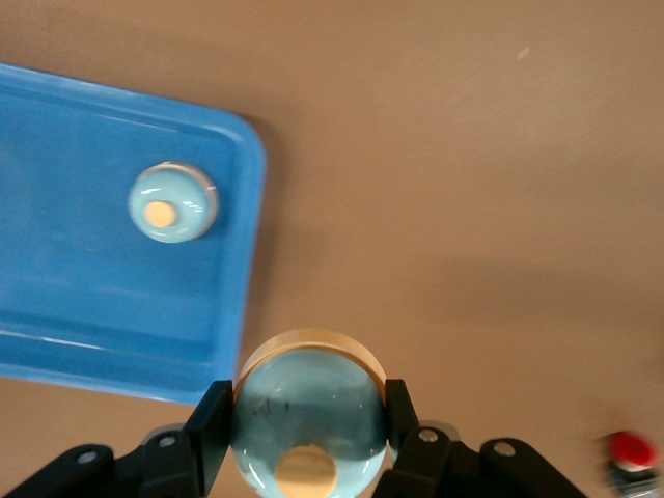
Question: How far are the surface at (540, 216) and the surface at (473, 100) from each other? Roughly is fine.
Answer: roughly 12 cm

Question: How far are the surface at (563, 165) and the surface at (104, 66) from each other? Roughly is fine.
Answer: roughly 37 cm

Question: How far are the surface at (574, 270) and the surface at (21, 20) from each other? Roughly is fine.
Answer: roughly 48 cm

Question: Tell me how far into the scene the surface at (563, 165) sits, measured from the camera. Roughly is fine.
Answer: roughly 33 cm

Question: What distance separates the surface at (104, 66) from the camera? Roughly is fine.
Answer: roughly 30 cm

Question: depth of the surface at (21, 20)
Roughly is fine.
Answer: roughly 29 cm

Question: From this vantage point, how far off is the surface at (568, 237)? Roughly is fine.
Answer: roughly 35 cm

